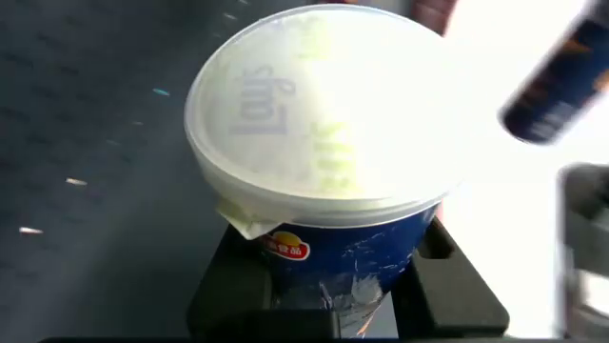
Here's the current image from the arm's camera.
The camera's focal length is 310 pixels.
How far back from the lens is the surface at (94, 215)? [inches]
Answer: About 11.5 in from the camera.
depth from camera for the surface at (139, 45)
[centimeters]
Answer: That's 31.1 cm.
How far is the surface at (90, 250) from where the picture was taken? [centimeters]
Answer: Somewhere near 27.1 cm.
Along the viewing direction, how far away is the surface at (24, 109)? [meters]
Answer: 0.223 m.
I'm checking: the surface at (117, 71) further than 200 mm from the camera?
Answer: yes
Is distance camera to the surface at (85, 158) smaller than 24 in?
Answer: yes
